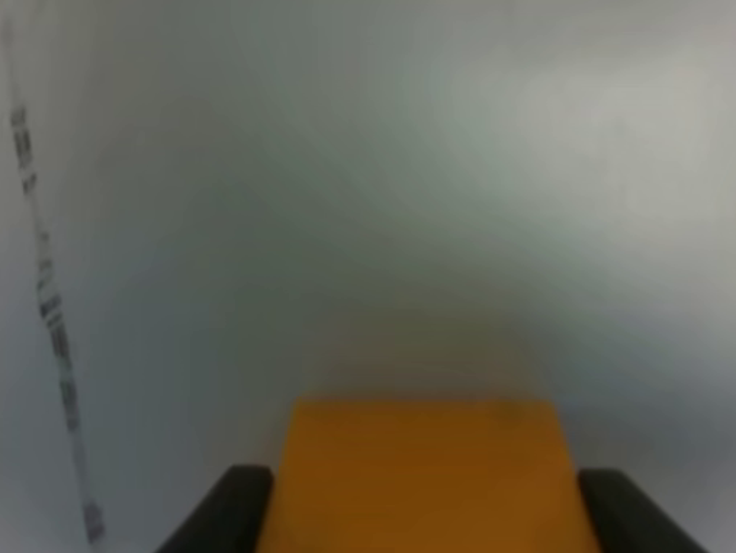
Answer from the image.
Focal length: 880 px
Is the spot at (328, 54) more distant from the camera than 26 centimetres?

no

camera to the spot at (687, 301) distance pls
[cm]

13 centimetres

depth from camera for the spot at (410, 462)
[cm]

12 centimetres

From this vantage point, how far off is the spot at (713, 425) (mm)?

139 millimetres

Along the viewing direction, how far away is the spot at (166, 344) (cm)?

13 centimetres

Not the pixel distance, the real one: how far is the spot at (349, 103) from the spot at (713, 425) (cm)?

8 centimetres

